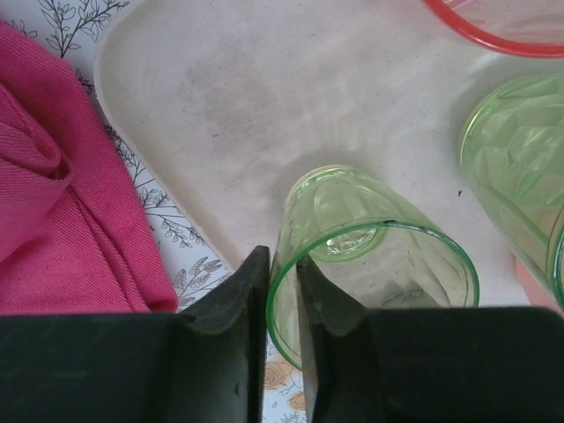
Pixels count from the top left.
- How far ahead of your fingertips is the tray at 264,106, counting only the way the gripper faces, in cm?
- around 6.4 centimetres
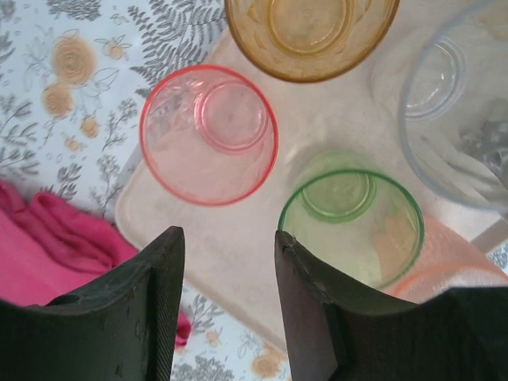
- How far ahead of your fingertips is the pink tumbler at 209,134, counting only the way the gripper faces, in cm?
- around 14.5 centimetres
